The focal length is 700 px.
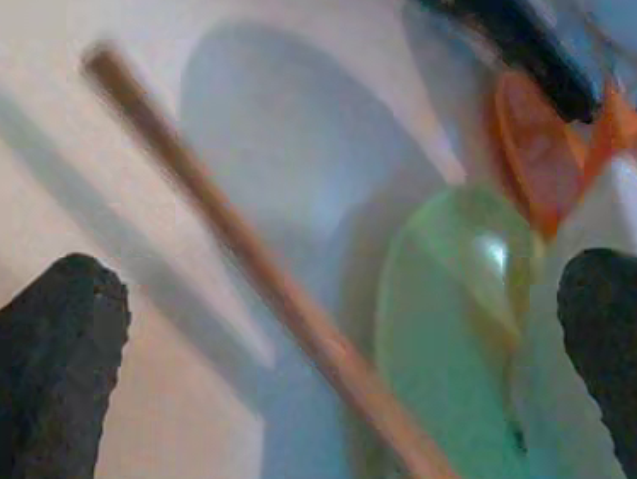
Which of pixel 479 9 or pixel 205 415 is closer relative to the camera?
pixel 205 415

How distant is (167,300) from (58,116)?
0.047m

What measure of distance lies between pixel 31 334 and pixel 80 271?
1.8cm

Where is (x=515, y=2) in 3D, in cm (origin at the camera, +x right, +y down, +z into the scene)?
(13.5, -16.4, 48.2)

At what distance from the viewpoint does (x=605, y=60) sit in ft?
1.730

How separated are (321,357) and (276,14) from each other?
14.9 centimetres

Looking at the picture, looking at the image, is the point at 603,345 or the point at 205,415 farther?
the point at 205,415

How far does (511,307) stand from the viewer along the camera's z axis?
25.9 centimetres

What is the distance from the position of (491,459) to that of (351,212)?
0.276 ft

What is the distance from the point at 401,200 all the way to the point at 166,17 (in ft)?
0.334

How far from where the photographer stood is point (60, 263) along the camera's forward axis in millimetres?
93

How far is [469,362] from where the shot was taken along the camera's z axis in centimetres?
21.6

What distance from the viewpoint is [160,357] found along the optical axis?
0.139 meters

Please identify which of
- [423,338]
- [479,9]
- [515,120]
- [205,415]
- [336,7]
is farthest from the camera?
[479,9]

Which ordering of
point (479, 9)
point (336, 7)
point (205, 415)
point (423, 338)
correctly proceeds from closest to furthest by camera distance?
point (205, 415) → point (423, 338) → point (336, 7) → point (479, 9)

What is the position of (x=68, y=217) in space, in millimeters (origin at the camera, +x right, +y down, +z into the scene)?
(-51, -4, 138)

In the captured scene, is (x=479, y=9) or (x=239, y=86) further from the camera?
(x=479, y=9)

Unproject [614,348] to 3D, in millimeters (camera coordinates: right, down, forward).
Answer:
(37, 14, 89)

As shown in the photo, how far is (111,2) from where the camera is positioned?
180mm

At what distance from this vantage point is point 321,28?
0.270 m

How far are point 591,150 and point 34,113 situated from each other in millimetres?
293

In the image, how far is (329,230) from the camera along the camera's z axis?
0.669ft

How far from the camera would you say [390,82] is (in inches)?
11.64
